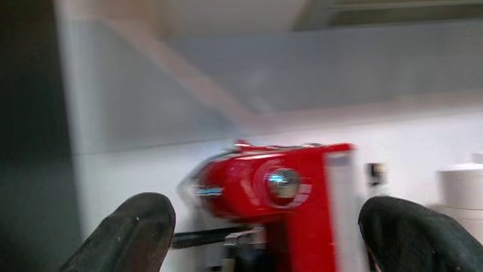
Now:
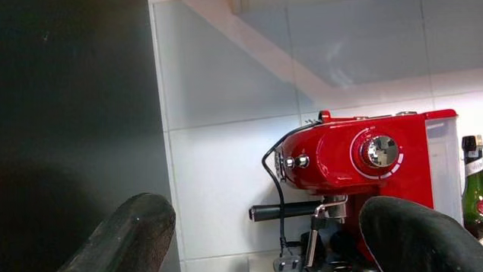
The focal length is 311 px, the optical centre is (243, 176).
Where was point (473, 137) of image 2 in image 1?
[376, 164]
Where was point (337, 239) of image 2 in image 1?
[257, 263]
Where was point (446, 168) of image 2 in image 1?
[347, 196]
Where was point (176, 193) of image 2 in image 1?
[93, 220]
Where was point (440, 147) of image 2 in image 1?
[342, 177]
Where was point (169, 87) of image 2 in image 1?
[87, 109]
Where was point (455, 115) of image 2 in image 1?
[354, 148]
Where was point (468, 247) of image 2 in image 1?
on the gripper
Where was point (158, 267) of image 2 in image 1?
on the gripper
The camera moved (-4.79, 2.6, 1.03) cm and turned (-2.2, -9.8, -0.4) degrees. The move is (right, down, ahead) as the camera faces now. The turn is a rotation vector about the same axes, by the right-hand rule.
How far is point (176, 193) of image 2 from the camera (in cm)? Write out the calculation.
Same point in image 1: (93, 220)
Lens distortion: small
Without the rotation = (93, 220) rotated by (2.2, 9.8, 0.4) degrees = (154, 205)
Parallax in x = 154 − 176 = -22 px
Pixels from centre = 154 − 243 = -89 px
Depth = (focal length × move right − pixels from centre × move ahead) / parallax = (311 × (-4.79) − (-89) × 1.03) / (-22) = (-1489.69 − (-91.67)) / (-22) = -1398.02 / (-22) = 63.5 cm
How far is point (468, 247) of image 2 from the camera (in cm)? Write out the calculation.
Same point in image 1: it moves with the camera, so can't triangulate
Depth ≈ 6.2 cm
